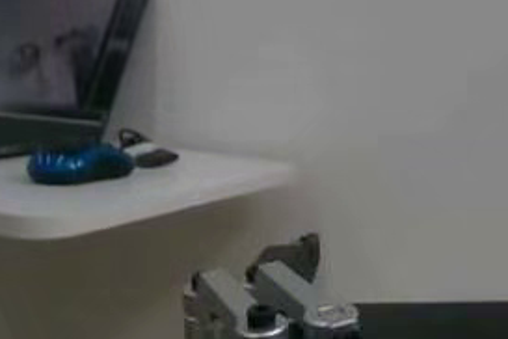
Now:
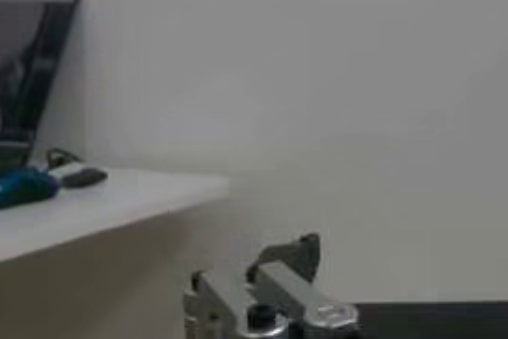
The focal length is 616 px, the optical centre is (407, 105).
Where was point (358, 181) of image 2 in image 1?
[423, 173]
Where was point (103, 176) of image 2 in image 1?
[174, 156]
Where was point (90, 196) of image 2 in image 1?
[162, 176]
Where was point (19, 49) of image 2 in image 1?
[95, 30]
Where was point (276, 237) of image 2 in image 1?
[338, 226]
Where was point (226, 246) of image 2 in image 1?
[288, 233]
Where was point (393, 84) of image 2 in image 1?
[463, 76]
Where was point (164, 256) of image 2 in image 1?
[227, 239]
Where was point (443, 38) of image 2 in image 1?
out of view
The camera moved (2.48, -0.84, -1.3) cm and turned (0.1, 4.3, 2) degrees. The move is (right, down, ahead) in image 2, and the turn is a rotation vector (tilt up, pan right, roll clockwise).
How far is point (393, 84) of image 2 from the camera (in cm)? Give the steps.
Match in image 1: (463, 76)
Lens distortion: small
Corrected for the turn = (463, 76) rotated by (-0.1, -4.3, -2) degrees = (416, 76)
Parallax in x = 416 − 393 = 23 px
Pixels from centre = 416 − 407 = 9 px
Depth = (focal length × move right − pixels from centre × move ahead) / parallax = (616 × 2.48 − 9 × (-1.3)) / 23 = (1527.68 − (-11.7)) / 23 = 1539.38 / 23 = 66.9 cm
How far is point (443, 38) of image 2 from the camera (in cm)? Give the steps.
Match in image 1: out of view, so can't triangulate
Depth by eye ≈ 65.1 cm
